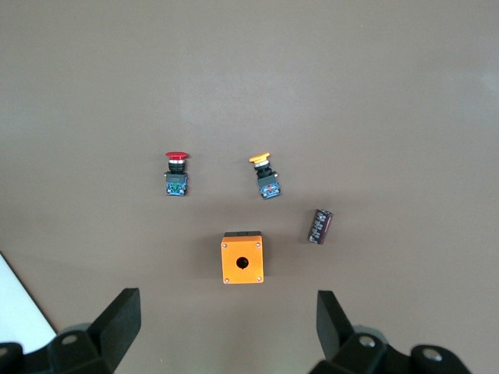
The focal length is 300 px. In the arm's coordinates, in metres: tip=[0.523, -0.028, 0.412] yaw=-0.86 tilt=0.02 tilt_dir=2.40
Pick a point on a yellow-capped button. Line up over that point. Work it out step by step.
Yellow-capped button: at (265, 178)
Where the gripper would land: (248, 193)
Gap right in the image ~ 0.032 m
Gap up in the image ~ 0.032 m
Image right, in the arm's axes = (cos(yaw), sin(yaw)) = (cos(-0.86), sin(-0.86)) = (0.652, -0.758)
Image up, in the arm's axes = (-sin(yaw), cos(yaw)) = (0.758, 0.652)
Move = gap right * image right + gap up * image up = 0.032 * (0.652, -0.758) + 0.032 * (0.758, 0.652) = (0.045, -0.003) m
New position = tip + move = (0.523, -0.028) + (0.045, -0.003) = (0.568, -0.031) m
Distance to move = sqrt(0.045**2 + (-0.003)**2) = 0.045 m
Lined up before the move (within 0.02 m)? 0.045 >= 0.02, so no
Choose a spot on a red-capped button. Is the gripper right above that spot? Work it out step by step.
Red-capped button: at (177, 176)
Where the gripper would land: (248, 193)
Gap right in the image ~ -0.127 m
Gap up in the image ~ 0.037 m
Image right, in the arm's axes = (cos(yaw), sin(yaw)) = (cos(-0.86), sin(-0.86)) = (0.652, -0.758)
Image up, in the arm's axes = (-sin(yaw), cos(yaw)) = (0.758, 0.652)
Move = gap right * image right + gap up * image up = -0.127 * (0.652, -0.758) + 0.037 * (0.758, 0.652) = (-0.055, 0.120) m
New position = tip + move = (0.523, -0.028) + (-0.055, 0.120) = (0.468, 0.092) m
Distance to move = sqrt((-0.055)**2 + 0.120**2) = 0.132 m
Lined up (within 0.02 m)? 0.132 >= 0.02, so no
